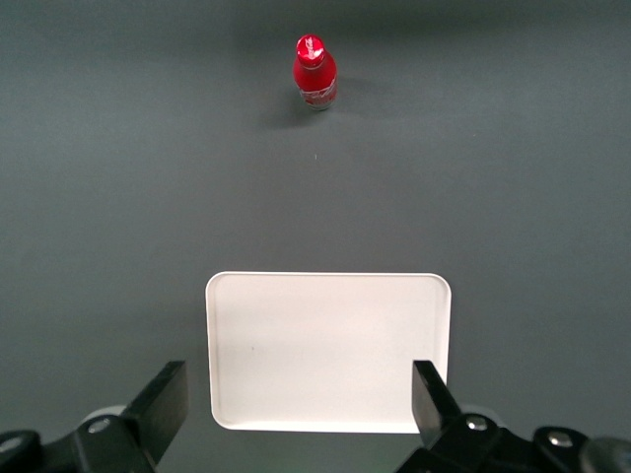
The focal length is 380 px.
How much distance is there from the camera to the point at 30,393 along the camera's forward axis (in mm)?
619

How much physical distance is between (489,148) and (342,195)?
0.224 m

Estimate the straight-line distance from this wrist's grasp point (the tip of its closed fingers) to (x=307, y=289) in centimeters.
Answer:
42.7

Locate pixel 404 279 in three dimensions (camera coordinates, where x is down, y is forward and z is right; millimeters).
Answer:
(64, 576, 128)

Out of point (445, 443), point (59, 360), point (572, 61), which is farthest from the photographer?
point (59, 360)

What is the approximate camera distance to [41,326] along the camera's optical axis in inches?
23.78

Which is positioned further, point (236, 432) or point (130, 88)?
point (236, 432)

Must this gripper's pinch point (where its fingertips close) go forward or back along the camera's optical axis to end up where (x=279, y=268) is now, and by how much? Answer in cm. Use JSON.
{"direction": "forward", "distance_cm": 42.6}

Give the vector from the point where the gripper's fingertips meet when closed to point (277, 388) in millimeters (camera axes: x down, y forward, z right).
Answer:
(188, 446, -58)

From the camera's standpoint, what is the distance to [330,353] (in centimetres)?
59.2

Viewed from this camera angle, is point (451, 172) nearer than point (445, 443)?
No

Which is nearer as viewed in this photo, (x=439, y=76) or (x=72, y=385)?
(x=439, y=76)

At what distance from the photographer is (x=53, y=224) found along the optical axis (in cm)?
58.2

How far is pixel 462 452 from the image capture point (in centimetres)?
8.4

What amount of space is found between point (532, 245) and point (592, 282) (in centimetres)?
10.8

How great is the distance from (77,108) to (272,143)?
11.65 inches

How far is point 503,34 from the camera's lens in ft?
1.740

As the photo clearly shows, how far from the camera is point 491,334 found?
58.4cm

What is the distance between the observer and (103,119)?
1.839ft

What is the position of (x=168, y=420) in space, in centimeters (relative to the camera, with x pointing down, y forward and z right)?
(6.2, 12.6, -5.1)

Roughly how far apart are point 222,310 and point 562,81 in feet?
1.976

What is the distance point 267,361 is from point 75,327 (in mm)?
313

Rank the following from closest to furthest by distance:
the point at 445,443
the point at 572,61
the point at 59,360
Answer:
the point at 445,443
the point at 572,61
the point at 59,360

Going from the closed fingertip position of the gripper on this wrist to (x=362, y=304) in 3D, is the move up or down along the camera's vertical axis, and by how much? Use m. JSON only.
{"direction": "down", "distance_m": 0.051}

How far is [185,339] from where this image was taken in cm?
59.9

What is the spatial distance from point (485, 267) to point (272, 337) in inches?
13.49

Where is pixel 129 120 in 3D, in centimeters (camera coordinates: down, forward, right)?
(-17.3, 56.0, -28.2)
